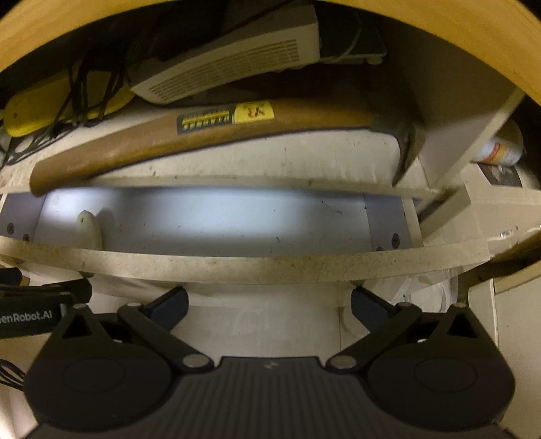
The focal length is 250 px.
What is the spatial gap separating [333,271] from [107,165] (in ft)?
0.523

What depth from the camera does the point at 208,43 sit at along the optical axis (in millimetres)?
136

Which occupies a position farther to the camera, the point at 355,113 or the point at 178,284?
the point at 355,113

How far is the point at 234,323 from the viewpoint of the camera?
0.205 metres

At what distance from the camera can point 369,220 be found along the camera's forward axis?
0.247 m

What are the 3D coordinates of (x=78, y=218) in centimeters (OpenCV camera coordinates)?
(-19.4, -1.0, 20.1)

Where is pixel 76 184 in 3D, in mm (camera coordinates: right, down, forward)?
(-151, -34, 152)

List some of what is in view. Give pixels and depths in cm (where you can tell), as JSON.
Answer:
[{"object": "labelled bottle", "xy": [500, 148]}, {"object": "partition", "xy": [473, 142], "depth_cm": 11.8}, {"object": "grey-white box", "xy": [229, 68], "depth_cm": 15.0}, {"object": "wooden-handled hatchet", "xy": [203, 131], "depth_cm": 14.9}]

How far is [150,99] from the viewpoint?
17.5cm

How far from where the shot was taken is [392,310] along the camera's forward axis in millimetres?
90

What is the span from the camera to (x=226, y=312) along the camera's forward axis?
208mm

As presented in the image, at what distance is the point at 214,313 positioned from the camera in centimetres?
20.7

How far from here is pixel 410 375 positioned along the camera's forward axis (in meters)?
0.045

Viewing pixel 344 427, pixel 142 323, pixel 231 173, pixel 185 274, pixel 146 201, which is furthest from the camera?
pixel 146 201

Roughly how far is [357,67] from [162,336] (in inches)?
10.17

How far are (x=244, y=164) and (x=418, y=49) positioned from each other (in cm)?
18.2

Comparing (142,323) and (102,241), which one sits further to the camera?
(102,241)
